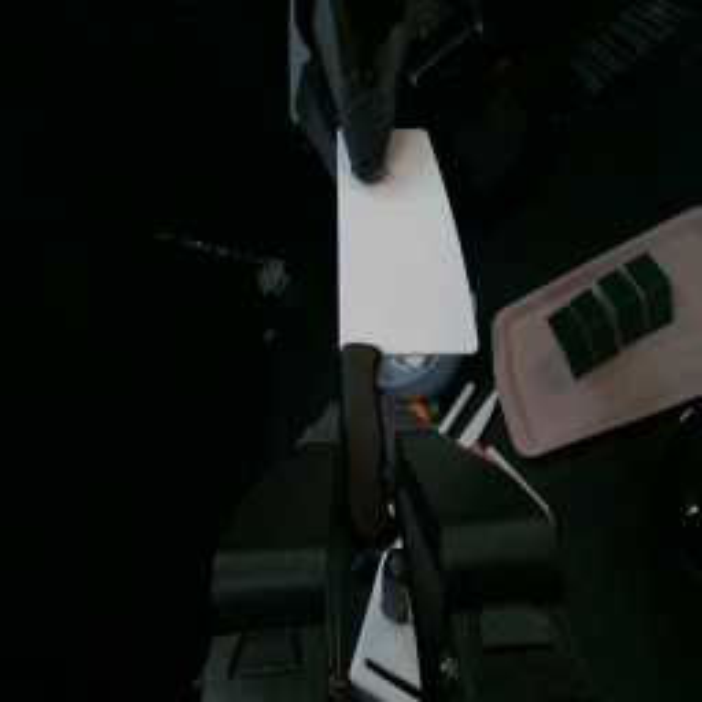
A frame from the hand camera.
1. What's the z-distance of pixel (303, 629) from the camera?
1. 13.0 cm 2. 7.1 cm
2.
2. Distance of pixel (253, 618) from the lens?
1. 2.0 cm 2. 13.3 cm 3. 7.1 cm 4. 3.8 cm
3.
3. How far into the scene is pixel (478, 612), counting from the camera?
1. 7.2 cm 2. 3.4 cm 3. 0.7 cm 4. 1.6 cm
1.
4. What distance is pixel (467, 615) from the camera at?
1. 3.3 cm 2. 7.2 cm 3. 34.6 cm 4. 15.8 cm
2.
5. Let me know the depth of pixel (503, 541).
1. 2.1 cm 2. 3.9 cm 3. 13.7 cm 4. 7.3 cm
4.
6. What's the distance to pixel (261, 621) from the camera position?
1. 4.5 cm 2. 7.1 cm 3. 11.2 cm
2.
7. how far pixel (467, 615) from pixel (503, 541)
1.1 cm
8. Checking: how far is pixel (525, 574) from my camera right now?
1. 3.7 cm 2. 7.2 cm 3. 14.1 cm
2.
